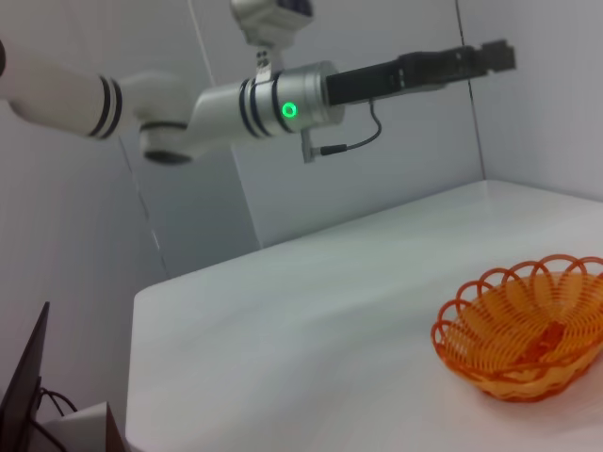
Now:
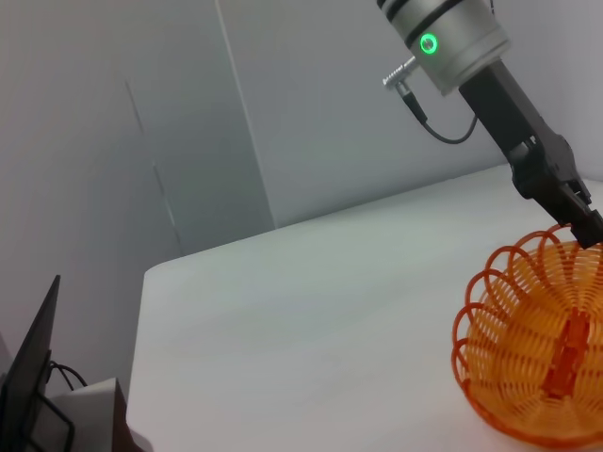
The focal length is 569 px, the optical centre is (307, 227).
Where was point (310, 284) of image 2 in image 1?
[298, 301]
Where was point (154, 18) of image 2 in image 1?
[136, 48]
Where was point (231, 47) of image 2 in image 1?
[214, 76]
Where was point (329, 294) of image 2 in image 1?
[316, 309]
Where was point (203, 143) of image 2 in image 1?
[188, 168]
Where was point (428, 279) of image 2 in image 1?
[410, 291]
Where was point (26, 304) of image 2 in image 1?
[13, 333]
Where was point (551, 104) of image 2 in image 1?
[520, 122]
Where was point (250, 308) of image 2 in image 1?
[240, 325]
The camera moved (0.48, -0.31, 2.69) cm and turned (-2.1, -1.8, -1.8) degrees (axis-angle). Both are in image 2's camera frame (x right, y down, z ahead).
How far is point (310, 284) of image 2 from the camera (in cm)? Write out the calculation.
Same point in image 1: (298, 301)
Lens distortion: small
With the camera's turn undone = (298, 301) rotated by (2.1, 1.8, 1.8) degrees = (314, 280)
Disparity in x = 314 - 310 = 4 px, too small to triangulate
Estimated depth ~ 63.5 cm
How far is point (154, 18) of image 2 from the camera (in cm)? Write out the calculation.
Same point in image 1: (136, 48)
Lens distortion: small
With the camera's turn undone = (136, 48) rotated by (2.1, 1.8, 1.8) degrees = (159, 21)
Disparity in x = 159 - 154 = 5 px, too small to triangulate
Estimated depth ~ 106.8 cm
